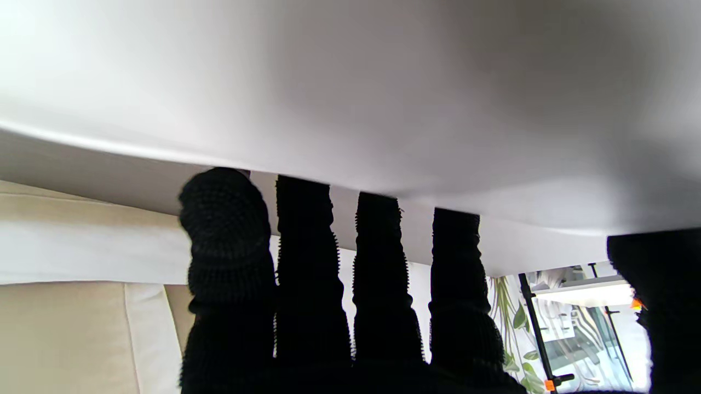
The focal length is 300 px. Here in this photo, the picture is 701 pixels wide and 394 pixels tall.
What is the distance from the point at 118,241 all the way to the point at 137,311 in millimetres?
70

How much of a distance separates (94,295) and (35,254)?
5.5 centimetres

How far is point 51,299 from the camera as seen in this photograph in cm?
23.9

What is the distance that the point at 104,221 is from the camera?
0.916 feet

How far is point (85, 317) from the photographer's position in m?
0.245

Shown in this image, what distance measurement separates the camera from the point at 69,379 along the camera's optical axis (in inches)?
8.76

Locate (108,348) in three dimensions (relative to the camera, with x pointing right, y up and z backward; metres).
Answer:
(-0.206, -0.128, -0.244)

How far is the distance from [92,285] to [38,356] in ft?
0.191

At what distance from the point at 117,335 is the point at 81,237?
9.4cm

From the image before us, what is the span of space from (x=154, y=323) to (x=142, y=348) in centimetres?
2.2

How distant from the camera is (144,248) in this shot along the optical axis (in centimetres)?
29.9

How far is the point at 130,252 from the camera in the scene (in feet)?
0.950

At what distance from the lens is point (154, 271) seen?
29.8 cm

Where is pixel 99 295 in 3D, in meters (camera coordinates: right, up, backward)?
(-0.225, -0.088, -0.258)

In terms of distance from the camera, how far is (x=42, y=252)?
24.7cm

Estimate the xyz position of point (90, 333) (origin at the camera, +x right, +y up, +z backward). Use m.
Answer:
(-0.219, -0.115, -0.242)

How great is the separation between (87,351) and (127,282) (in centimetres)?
6.0

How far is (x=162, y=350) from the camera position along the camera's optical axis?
0.268 metres
